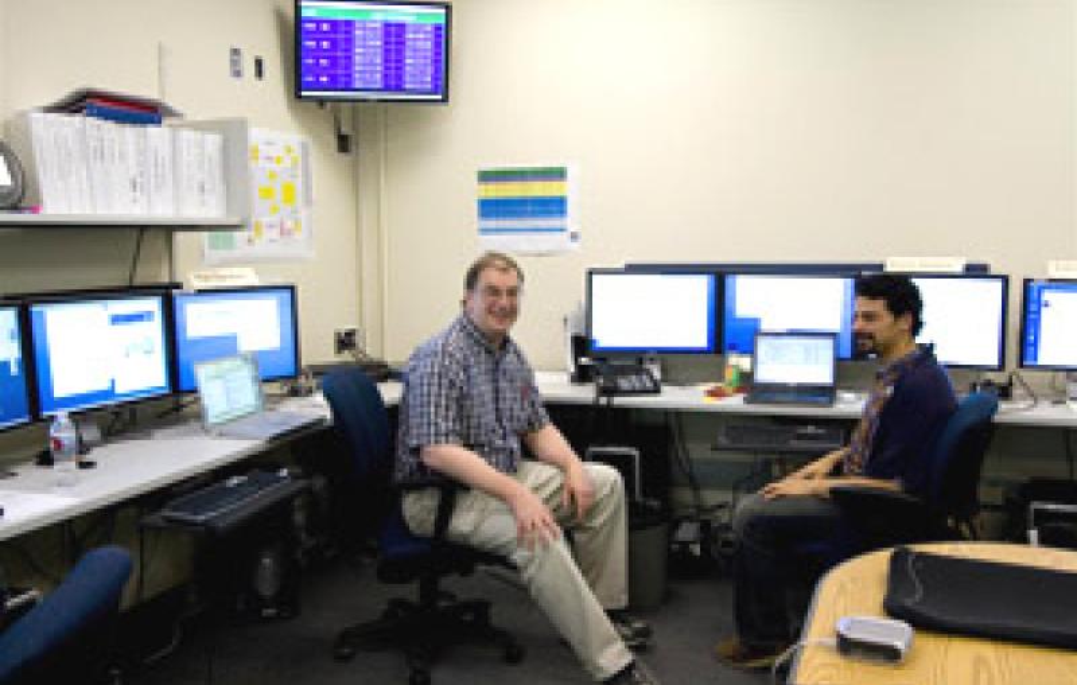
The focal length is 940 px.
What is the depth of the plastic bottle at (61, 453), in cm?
253.5
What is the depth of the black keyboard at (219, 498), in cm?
250.6
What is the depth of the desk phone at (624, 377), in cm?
367.6
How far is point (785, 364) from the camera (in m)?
3.504
